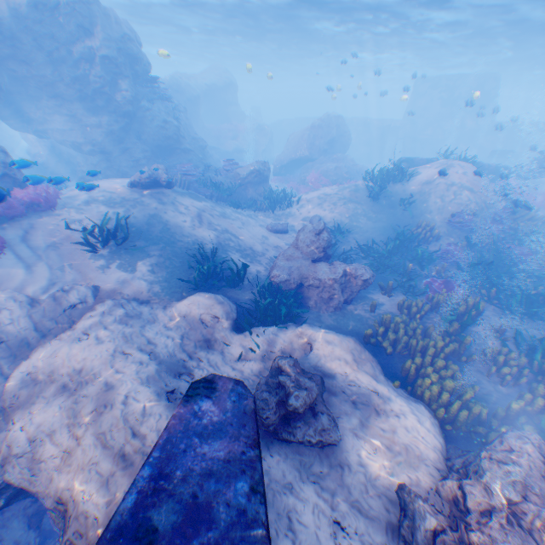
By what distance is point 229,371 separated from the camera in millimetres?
6031

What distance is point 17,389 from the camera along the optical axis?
17.7 feet

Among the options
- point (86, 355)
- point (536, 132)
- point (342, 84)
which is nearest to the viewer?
point (86, 355)

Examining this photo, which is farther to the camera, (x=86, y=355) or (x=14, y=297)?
(x=14, y=297)

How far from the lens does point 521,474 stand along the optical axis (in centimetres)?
358

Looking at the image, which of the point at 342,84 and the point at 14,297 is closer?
the point at 14,297

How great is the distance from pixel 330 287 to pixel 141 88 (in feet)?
57.2

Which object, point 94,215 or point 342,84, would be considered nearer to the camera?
point 94,215

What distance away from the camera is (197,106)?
28109 mm

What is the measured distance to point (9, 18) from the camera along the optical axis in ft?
38.7

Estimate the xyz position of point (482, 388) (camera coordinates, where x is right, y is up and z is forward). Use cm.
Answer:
(497, -275, 645)

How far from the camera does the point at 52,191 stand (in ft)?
32.8

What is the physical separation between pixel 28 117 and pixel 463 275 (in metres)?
24.0

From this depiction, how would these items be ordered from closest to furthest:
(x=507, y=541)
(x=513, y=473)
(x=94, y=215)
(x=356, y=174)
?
(x=507, y=541) < (x=513, y=473) < (x=94, y=215) < (x=356, y=174)

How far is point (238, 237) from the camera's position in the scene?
37.6 ft

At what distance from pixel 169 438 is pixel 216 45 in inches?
1735

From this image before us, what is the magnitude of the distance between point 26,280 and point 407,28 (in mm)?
32814

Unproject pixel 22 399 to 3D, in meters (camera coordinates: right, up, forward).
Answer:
(-4.87, -2.48, 5.30)

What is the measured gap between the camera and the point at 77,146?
52.2 ft

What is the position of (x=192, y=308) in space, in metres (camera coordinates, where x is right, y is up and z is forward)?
(-2.15, -0.98, 7.35)

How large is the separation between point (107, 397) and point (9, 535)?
14.1 ft

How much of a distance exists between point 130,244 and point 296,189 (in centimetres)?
1647

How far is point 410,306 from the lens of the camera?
866 cm
